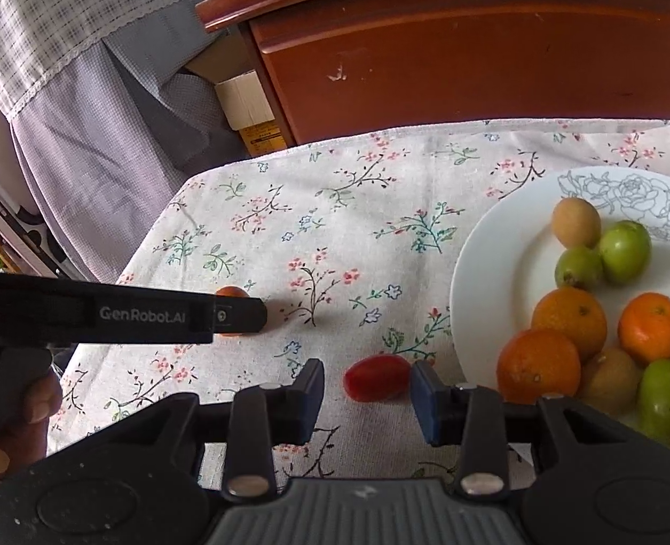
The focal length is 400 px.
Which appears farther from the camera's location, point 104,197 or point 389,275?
point 104,197

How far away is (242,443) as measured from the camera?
7.0 centimetres

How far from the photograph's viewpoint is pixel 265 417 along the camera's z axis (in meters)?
0.08

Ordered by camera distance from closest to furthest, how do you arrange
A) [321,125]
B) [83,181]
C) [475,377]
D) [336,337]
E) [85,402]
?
[475,377] < [336,337] < [85,402] < [321,125] < [83,181]

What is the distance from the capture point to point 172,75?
444 millimetres

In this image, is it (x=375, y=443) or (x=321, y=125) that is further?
(x=321, y=125)

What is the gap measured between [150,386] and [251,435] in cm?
18.9

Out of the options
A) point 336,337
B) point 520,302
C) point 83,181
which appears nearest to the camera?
point 520,302

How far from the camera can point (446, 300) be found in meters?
0.20

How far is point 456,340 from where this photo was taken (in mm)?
167

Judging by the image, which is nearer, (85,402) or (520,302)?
(520,302)

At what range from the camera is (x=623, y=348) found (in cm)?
13.5

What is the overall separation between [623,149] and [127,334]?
0.33m

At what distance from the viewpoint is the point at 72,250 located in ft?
1.96

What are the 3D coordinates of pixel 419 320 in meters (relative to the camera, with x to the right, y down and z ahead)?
(0.044, 0.025, 0.201)

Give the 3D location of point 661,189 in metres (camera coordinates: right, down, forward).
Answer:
(0.202, -0.053, 0.183)

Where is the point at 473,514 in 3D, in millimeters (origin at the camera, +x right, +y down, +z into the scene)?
(20, 36, 48)

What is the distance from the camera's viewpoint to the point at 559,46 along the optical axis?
21.5 cm

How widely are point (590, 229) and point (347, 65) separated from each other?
0.21 meters

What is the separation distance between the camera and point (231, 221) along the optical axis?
325mm

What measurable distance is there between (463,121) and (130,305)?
27.6 centimetres

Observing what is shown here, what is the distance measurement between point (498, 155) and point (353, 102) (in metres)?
0.13

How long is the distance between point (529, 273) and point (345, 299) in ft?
0.34
